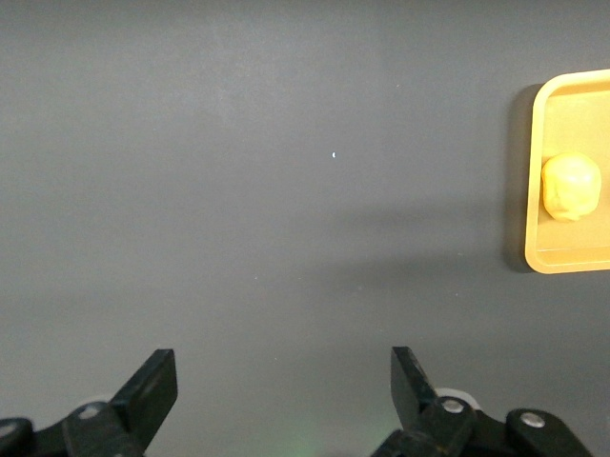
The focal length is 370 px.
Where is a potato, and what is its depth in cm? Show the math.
Position in the image: (570, 186)
Endpoints: (571, 153), (571, 221)
Span in the image = 221 - 153 = 68 px
Actual span ≈ 8.6 cm
Distance from the camera = focal length × actual span / span in the image = 370 × 8.6 / 68 = 46.8 cm
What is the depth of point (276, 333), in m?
0.590
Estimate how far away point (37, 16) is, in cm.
48.4
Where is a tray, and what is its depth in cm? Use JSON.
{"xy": [530, 238], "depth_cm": 50.7}
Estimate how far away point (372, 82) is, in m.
0.486
